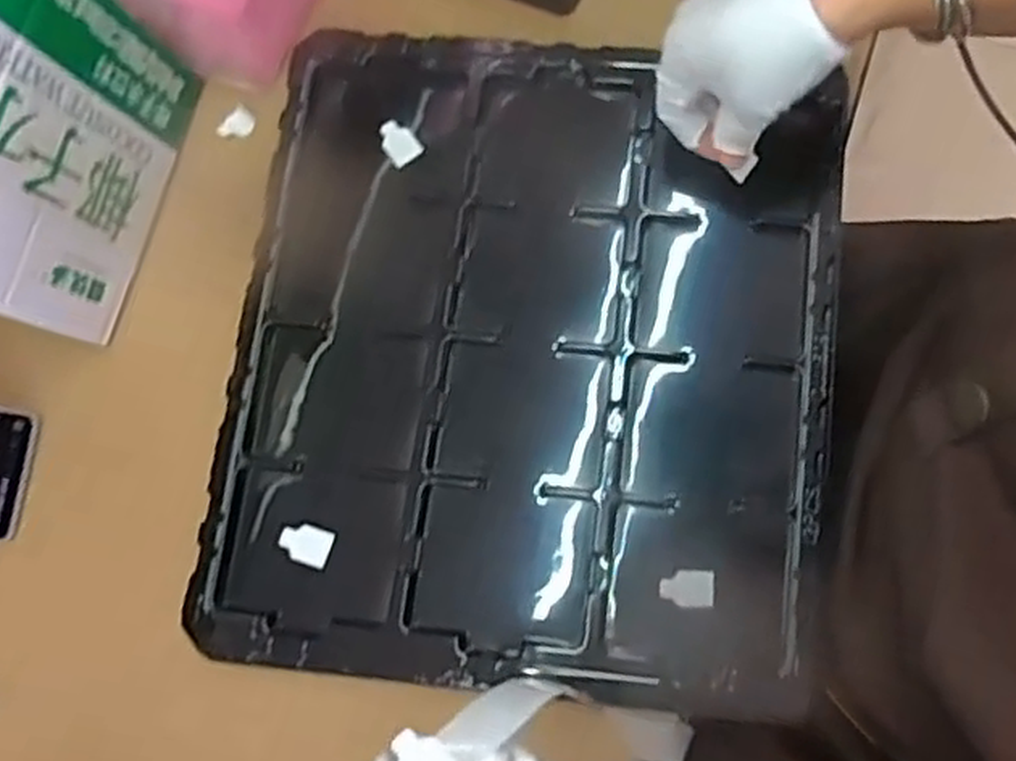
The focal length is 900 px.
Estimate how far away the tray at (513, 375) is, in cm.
52.3
